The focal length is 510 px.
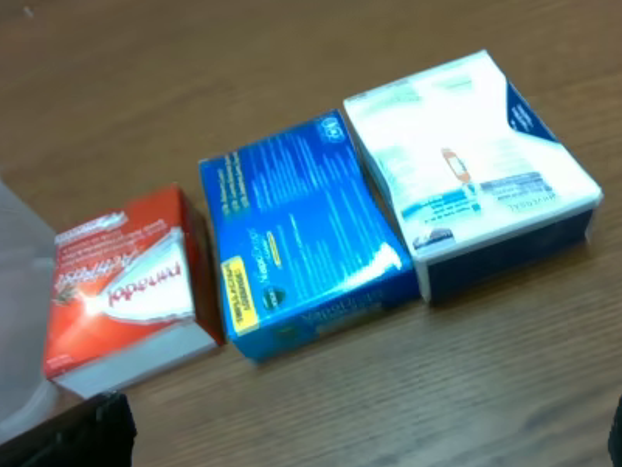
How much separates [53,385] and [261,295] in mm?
120

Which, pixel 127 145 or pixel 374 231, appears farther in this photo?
pixel 127 145

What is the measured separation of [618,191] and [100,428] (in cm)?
23.4

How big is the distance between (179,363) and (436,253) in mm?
134

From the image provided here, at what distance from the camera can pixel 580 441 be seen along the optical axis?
0.172 metres

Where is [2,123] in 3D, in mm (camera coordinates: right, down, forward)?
(-246, -88, 430)

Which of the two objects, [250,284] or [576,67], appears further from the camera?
[576,67]

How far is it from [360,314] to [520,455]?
3.33 inches

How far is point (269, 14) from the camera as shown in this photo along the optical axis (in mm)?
415

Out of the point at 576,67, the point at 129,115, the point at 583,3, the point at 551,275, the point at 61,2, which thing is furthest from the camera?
the point at 61,2

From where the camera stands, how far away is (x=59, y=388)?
257mm

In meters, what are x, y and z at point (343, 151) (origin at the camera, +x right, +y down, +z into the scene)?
(0.017, -0.041, 0.252)

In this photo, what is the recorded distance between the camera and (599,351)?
7.38 inches

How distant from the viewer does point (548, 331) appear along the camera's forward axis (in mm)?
198

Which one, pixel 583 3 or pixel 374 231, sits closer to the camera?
pixel 374 231

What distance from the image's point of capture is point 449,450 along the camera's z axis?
18.4 centimetres

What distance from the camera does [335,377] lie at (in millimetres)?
216

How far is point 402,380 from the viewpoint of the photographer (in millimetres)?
206

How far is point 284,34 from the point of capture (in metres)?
0.391

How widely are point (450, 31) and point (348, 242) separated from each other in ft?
0.655

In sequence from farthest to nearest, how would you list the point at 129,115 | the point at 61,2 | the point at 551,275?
the point at 61,2, the point at 129,115, the point at 551,275

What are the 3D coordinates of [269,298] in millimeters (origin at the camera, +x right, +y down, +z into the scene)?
(-17, 27, 216)

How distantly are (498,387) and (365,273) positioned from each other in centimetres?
7.0
